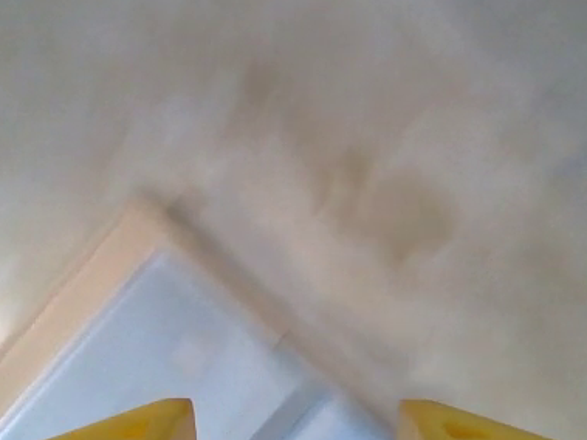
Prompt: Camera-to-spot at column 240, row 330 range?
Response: 17.7 centimeters

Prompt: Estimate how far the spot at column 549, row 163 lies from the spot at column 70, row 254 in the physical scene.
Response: 14.2 centimeters

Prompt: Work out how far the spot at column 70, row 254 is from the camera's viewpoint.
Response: 17.8 centimeters

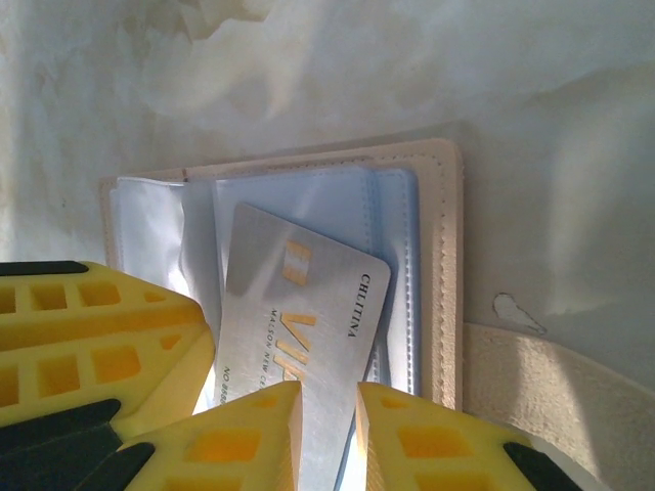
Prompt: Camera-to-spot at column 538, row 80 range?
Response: 7.8 centimeters

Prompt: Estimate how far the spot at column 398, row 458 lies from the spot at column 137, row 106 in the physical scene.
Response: 16.3 centimeters

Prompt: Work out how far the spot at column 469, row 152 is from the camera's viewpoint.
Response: 8.8 centimeters

